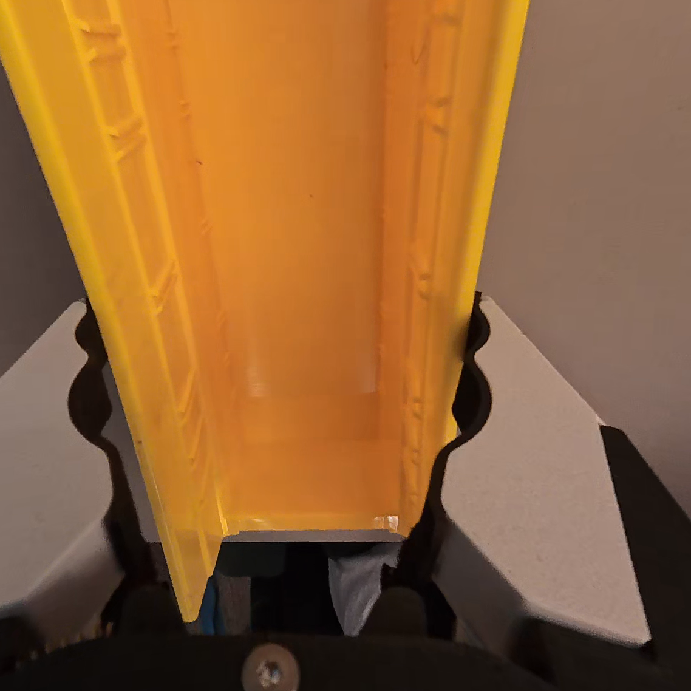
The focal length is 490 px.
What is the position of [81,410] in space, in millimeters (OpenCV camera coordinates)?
(-52, 13, 88)

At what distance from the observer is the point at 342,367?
254 millimetres

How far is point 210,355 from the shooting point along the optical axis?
212mm

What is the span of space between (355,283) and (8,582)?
0.616 feet

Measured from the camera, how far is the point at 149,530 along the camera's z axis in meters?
0.431

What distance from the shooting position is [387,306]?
0.217 meters

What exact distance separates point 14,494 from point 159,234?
108mm

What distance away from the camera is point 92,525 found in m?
0.065

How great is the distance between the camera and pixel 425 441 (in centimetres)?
17.0

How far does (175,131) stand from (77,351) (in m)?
0.109

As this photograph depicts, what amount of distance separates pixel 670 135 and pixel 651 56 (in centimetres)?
4.4

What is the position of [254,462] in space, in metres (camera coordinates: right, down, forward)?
(-0.052, 0.064, 0.262)

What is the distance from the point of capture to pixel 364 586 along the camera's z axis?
63.6 centimetres

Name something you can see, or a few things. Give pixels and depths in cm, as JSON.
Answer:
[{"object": "top yellow bin", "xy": [271, 106], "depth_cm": 19.1}]

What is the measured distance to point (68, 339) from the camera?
4.01 inches
